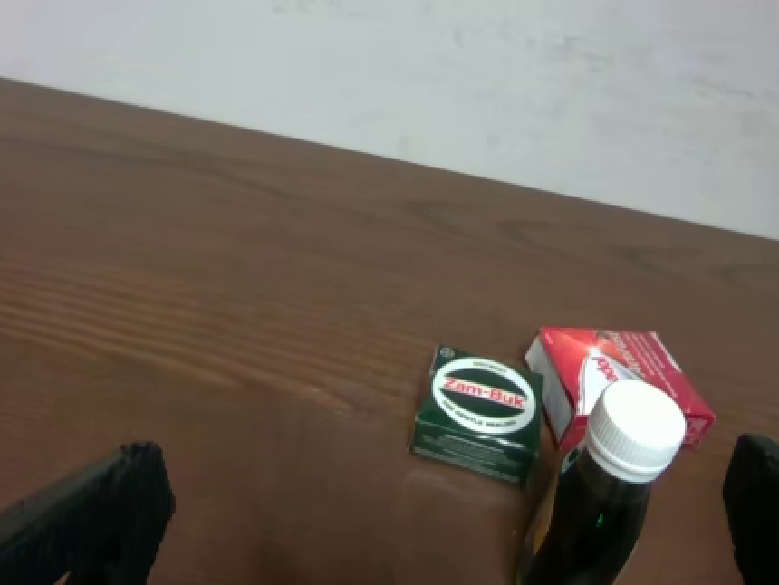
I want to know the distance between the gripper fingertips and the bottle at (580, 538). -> about 0.139m
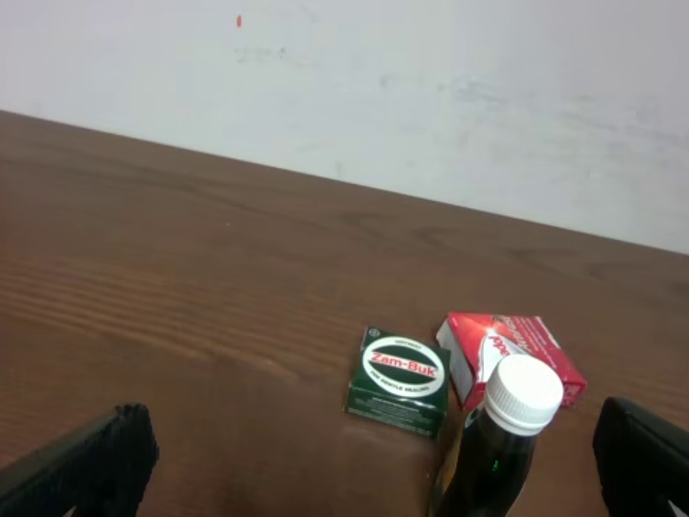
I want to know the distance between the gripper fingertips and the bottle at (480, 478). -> about 0.138m
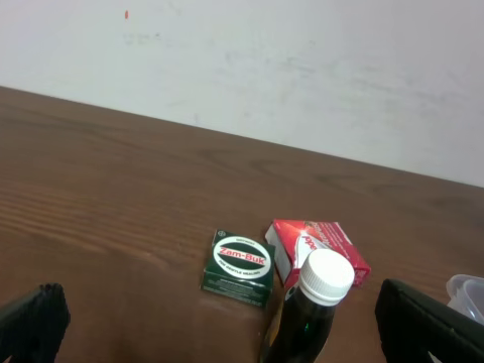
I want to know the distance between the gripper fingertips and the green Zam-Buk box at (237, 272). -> about 0.204m
